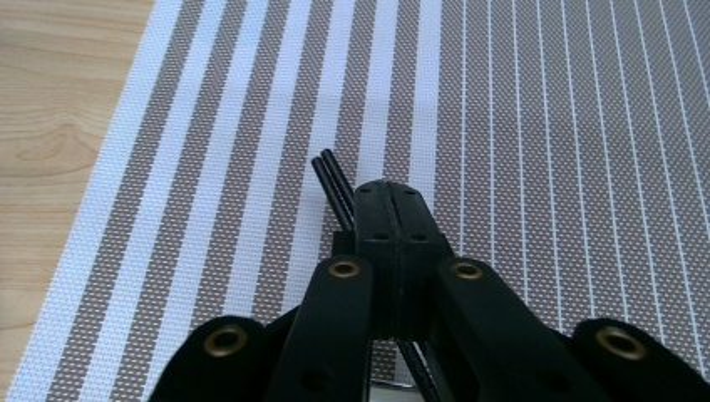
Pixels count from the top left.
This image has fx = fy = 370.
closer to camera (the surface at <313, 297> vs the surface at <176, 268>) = The surface at <313, 297>.
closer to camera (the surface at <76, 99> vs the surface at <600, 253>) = The surface at <600, 253>.
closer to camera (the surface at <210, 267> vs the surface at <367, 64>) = The surface at <210, 267>.
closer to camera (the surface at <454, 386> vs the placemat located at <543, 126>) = The surface at <454, 386>.
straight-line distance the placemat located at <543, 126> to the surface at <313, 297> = 147 mm.
